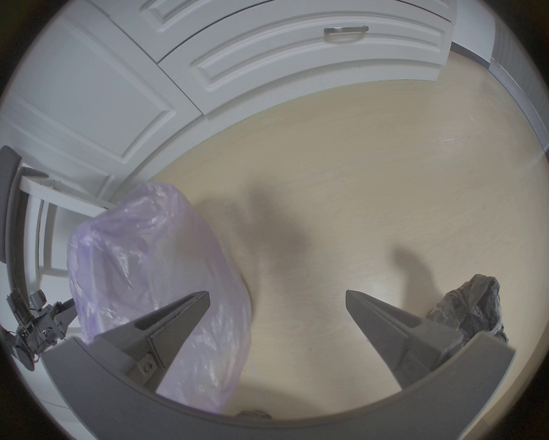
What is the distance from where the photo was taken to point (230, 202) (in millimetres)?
330

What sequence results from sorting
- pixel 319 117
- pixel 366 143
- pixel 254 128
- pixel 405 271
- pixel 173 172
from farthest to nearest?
pixel 173 172
pixel 254 128
pixel 319 117
pixel 366 143
pixel 405 271

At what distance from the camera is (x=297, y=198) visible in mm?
280

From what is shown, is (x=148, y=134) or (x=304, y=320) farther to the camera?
(x=148, y=134)

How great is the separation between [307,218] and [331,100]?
328 mm

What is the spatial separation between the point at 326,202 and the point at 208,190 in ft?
0.944

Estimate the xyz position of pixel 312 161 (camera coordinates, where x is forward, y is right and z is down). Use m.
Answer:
(0.288, 0.078, -0.121)

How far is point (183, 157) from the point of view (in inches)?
17.47

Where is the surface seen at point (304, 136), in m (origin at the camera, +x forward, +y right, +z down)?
(0.307, 0.069, -0.190)

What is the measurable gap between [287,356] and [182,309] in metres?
0.265

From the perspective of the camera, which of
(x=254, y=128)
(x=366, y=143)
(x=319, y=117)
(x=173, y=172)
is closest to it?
(x=366, y=143)

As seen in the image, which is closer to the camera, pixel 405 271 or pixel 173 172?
pixel 405 271

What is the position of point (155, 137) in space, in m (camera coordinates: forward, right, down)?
(0.334, -0.358, -0.248)

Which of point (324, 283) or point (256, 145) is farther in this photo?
point (256, 145)

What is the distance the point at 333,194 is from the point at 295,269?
0.150m

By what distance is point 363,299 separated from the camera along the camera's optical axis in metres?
0.072

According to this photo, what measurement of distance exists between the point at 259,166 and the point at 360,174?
214mm

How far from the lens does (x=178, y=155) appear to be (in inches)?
17.51

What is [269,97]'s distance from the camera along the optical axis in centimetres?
32.9

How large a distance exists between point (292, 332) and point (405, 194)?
1.052ft

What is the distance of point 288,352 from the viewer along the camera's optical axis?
0.216 meters

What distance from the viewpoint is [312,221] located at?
26.1 centimetres

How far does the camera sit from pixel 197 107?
301mm
